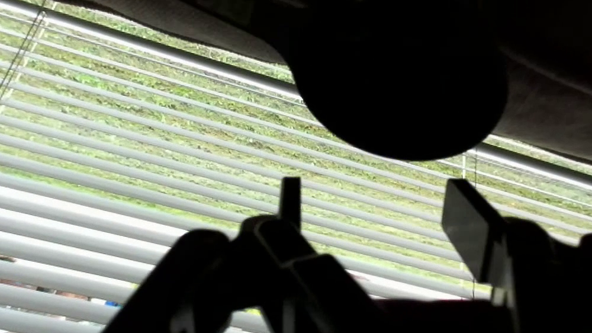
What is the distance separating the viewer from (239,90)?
511mm

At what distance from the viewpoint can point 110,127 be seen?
461mm

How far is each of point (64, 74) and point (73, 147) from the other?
0.082 m

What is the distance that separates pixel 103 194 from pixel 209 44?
0.240 m

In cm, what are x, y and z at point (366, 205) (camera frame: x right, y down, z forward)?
(9.0, 5.0, 55.5)

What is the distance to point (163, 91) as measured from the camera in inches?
19.14

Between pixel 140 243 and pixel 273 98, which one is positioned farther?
pixel 273 98

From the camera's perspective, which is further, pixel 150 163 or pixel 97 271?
pixel 150 163

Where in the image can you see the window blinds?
(118, 138)

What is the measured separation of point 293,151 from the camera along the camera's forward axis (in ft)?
1.724

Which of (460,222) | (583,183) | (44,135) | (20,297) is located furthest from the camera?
(583,183)

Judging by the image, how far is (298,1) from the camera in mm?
209

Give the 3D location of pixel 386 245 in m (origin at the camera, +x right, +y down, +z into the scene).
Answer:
(0.115, 0.099, 0.555)

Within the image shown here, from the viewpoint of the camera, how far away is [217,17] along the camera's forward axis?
23.2 cm

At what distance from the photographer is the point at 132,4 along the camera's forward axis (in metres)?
0.244

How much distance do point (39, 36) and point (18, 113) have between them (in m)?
0.088

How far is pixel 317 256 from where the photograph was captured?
0.103 m

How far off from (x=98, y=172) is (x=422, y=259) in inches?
15.67

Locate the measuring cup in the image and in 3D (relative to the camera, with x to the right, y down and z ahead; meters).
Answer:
(396,83), at (0.041, -0.034, 0.179)
